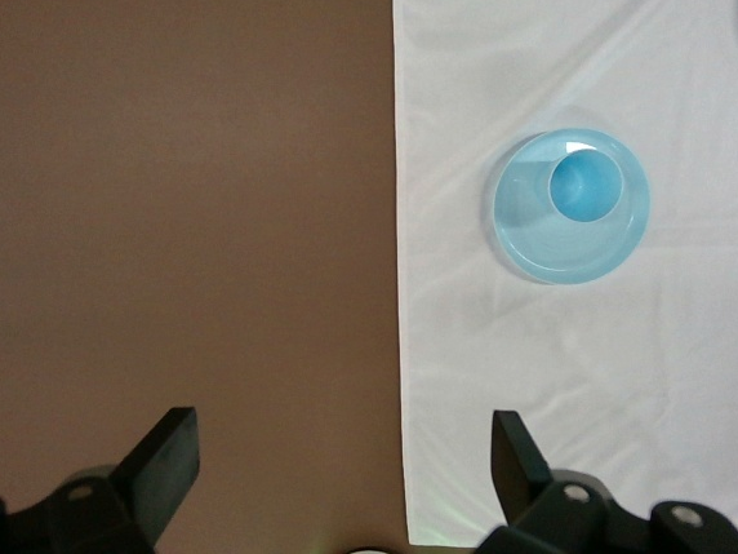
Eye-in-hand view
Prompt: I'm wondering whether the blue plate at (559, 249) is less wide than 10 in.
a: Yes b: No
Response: a: Yes

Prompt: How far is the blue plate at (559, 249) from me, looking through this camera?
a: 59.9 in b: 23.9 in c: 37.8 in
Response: b: 23.9 in

